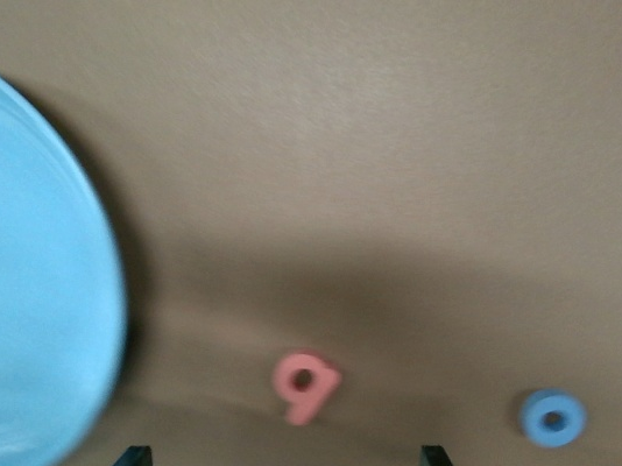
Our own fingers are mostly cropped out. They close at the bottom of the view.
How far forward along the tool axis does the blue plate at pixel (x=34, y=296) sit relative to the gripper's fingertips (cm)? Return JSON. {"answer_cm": 4.2}
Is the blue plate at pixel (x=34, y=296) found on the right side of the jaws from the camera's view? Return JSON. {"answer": false}
